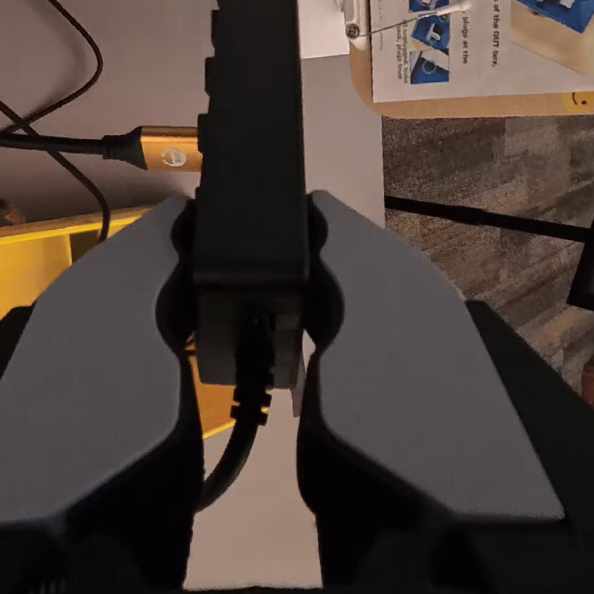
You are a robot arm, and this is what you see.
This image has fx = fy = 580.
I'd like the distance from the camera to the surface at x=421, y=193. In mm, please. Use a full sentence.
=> The distance from the camera to the surface at x=421, y=193 comes out to 1916 millimetres.
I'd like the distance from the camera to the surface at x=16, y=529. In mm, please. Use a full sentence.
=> The distance from the camera to the surface at x=16, y=529 comes out to 64 millimetres.
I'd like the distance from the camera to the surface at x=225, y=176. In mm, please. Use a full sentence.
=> The distance from the camera to the surface at x=225, y=176 comes out to 109 millimetres.
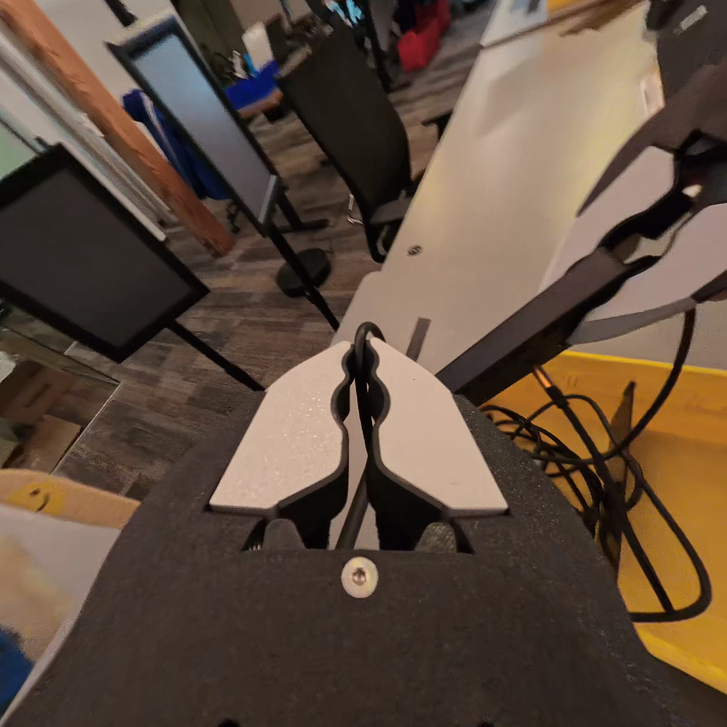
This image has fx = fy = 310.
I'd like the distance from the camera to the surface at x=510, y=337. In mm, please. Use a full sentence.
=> The distance from the camera to the surface at x=510, y=337 comes out to 182 millimetres.
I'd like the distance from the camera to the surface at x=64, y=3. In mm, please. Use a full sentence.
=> The distance from the camera to the surface at x=64, y=3 comes out to 3004 millimetres.
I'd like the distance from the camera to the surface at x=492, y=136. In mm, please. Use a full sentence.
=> The distance from the camera to the surface at x=492, y=136 comes out to 826 millimetres.
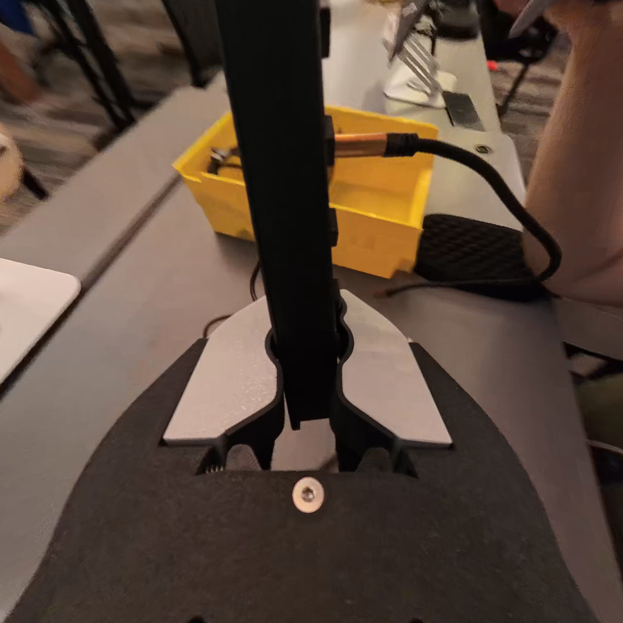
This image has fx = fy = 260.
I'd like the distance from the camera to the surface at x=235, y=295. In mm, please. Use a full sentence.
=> The distance from the camera to the surface at x=235, y=295 comes out to 333 millimetres.
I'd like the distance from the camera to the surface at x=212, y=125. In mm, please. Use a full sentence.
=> The distance from the camera to the surface at x=212, y=125 comes out to 544 millimetres.
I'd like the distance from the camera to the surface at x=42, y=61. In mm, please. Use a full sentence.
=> The distance from the camera to the surface at x=42, y=61 comes out to 2160 millimetres.
